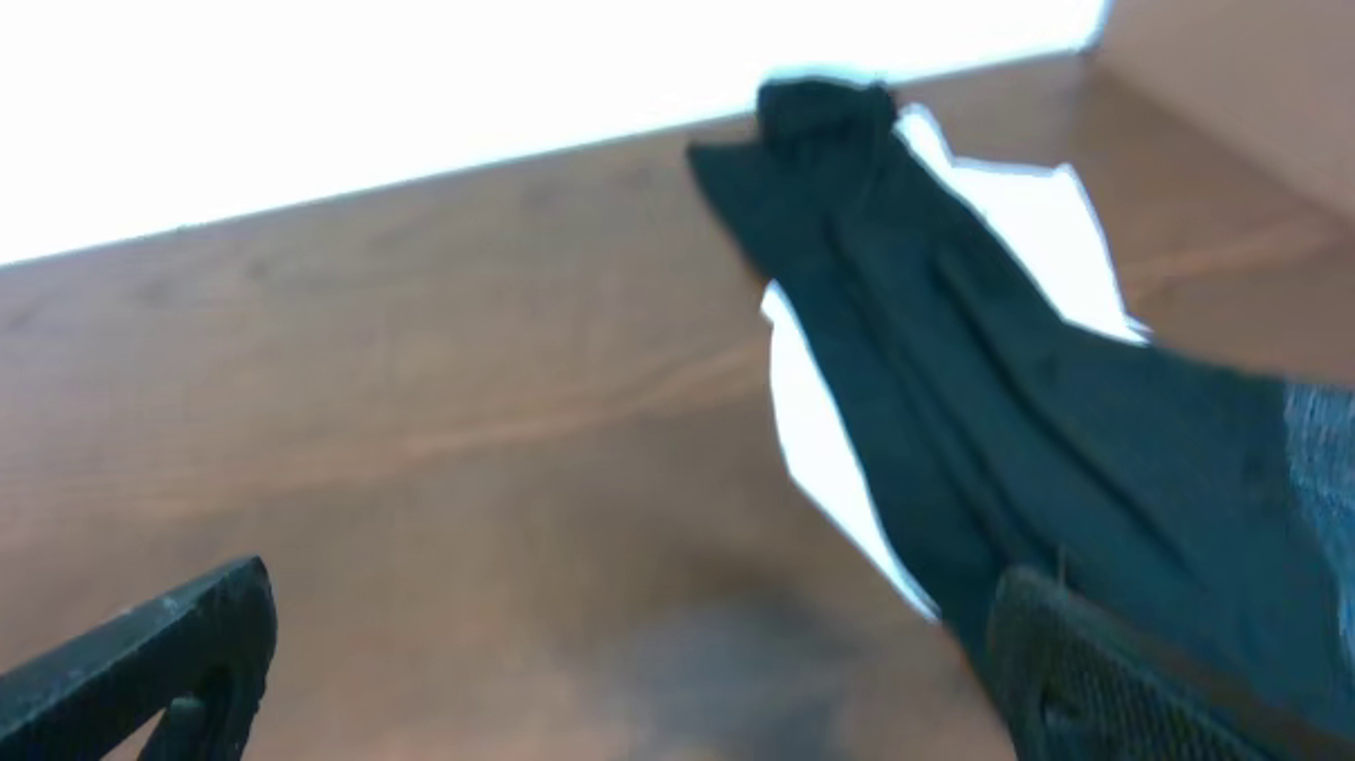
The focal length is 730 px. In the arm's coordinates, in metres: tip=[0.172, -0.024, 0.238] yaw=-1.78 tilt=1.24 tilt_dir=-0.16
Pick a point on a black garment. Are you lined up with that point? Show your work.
Black garment: at (1082, 456)
Spot straight below the gripper: below the picture
Gap right in the picture ~ 0.186 m
Gap up in the picture ~ 0.177 m
Picture right, in the arm's axes = (cos(yaw), sin(yaw)) = (cos(-1.78), sin(-1.78)) = (-0.208, -0.978)
Picture up, in the arm's axes = (-sin(yaw), cos(yaw)) = (0.978, -0.208)
Move = gap right * picture right + gap up * picture up = 0.186 * (-0.208, -0.978) + 0.177 * (0.978, -0.208) = (0.134, -0.219) m
New position = tip + move = (0.172, -0.024) + (0.134, -0.219) = (0.306, -0.243) m
Length of the move = sqrt(0.134**2 + (-0.219)**2) = 0.257 m
Lined up (within 0.02 m)? 0.257 >= 0.02, so no
